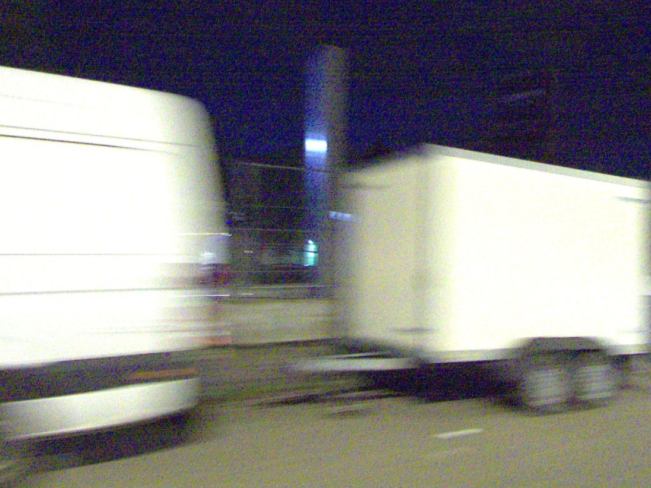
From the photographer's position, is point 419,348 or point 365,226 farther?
point 365,226

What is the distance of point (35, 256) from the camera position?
3.56 meters

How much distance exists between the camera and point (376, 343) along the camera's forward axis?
6.07 meters

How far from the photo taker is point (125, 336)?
3.79 meters

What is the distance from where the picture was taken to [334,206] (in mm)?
11660

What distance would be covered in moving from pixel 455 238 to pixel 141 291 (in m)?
2.96

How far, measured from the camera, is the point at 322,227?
1159cm

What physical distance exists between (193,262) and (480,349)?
2924mm

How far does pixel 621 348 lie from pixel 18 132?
20.8 feet

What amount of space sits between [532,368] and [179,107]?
3.97 metres

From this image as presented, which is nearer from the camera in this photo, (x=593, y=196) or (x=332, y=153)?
(x=593, y=196)

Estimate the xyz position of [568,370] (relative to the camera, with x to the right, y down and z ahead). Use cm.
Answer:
(248, 124, 603)

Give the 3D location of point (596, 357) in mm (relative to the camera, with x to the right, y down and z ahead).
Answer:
(2817, 1132, 6149)

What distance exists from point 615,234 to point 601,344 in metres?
1.28

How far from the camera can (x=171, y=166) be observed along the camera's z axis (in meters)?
4.09

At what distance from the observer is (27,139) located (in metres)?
3.60

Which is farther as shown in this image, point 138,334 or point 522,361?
point 522,361

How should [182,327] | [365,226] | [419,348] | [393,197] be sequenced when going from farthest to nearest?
1. [365,226]
2. [393,197]
3. [419,348]
4. [182,327]

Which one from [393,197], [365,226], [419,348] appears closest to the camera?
[419,348]

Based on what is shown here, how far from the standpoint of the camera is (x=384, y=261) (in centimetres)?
599

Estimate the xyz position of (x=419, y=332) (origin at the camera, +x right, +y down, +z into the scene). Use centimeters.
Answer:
(87, 78, 541)

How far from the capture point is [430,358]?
5.30m

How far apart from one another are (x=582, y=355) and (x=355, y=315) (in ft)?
7.75
